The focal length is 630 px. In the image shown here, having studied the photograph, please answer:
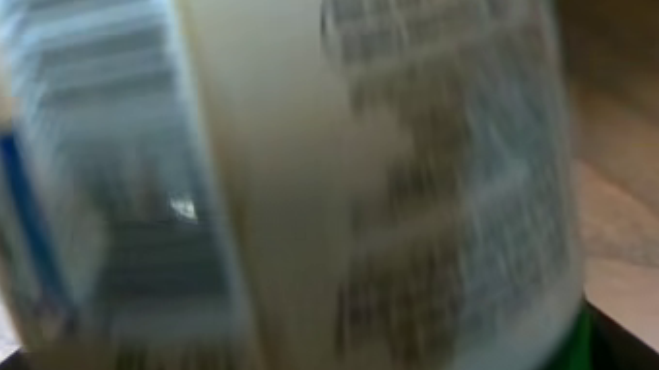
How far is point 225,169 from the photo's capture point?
0.201ft

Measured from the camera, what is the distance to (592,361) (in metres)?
0.091

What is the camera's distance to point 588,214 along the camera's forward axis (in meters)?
0.134

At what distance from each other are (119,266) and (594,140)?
3.81 inches

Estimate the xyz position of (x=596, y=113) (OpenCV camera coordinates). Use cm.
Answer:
(5.2, -1.4, 12.2)

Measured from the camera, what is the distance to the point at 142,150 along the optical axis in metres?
0.062

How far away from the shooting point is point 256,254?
0.204 feet

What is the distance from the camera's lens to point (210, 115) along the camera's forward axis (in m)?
0.061

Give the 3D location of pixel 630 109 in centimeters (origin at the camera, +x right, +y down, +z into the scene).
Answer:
(5.8, -1.5, 12.1)

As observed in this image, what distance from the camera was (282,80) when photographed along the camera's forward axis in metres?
0.062

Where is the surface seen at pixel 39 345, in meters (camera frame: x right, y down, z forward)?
(-0.033, 0.018, 0.073)

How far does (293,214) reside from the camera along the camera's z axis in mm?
62

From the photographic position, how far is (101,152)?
63 millimetres

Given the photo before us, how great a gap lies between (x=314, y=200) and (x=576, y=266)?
96 millimetres

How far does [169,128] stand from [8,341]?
114 mm
